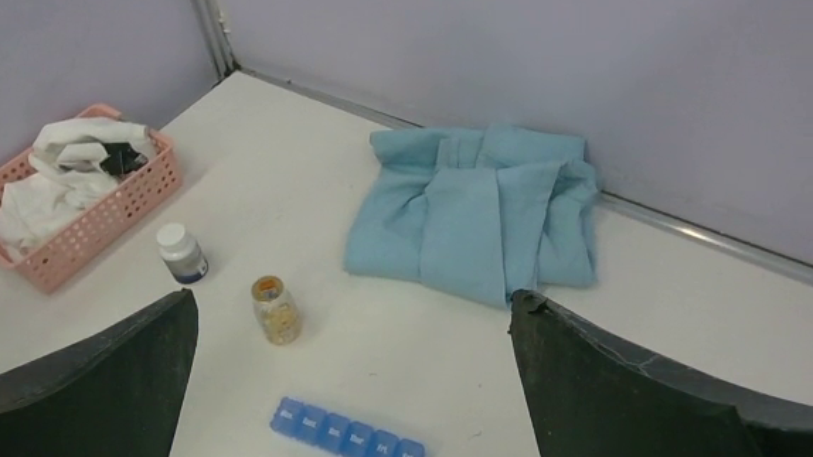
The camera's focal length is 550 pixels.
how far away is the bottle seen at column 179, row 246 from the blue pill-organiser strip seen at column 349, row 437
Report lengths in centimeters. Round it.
33 cm.

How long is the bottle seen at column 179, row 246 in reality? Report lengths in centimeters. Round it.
9 cm.

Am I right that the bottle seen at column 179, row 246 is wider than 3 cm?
Yes.

